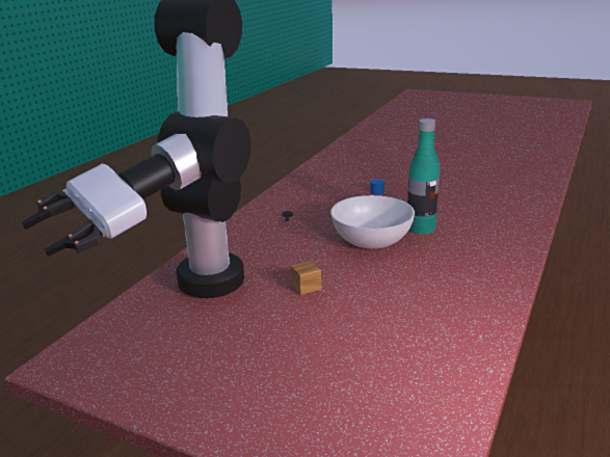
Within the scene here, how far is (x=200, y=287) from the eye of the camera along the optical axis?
3.449ft

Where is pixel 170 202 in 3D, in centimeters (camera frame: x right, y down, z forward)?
(-22.8, -4.5, 102.2)

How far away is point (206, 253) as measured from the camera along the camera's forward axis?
1052 millimetres

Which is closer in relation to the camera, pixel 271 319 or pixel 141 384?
pixel 141 384

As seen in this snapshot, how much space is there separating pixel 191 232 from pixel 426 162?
48.7 centimetres

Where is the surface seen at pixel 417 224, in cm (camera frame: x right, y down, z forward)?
(23.1, -0.7, 126.7)

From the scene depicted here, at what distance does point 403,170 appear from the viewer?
1.615 metres

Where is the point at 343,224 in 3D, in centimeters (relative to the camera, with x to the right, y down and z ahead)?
(7.4, -0.7, 117.5)

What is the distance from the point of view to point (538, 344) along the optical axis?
6.373 ft

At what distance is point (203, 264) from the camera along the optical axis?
1.061 metres

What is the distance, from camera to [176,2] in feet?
3.034

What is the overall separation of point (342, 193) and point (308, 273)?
1.537 feet

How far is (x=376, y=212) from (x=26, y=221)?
0.739 m

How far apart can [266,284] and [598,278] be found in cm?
165.3

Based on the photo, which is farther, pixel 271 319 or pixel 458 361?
pixel 271 319

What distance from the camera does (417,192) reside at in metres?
1.238

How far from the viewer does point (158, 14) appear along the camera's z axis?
0.933 m

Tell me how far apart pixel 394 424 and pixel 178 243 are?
2000 mm

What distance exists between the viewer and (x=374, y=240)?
3.826ft

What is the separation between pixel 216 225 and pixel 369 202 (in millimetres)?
391
